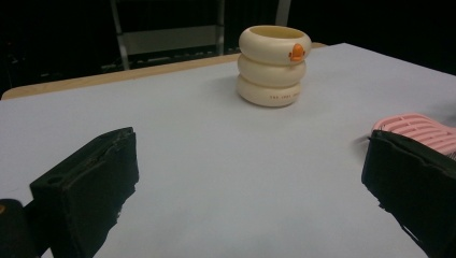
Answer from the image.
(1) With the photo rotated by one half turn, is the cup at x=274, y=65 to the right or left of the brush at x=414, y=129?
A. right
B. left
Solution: A. right
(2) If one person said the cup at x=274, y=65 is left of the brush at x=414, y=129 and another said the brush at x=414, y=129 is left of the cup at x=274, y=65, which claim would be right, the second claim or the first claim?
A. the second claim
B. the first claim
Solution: B. the first claim
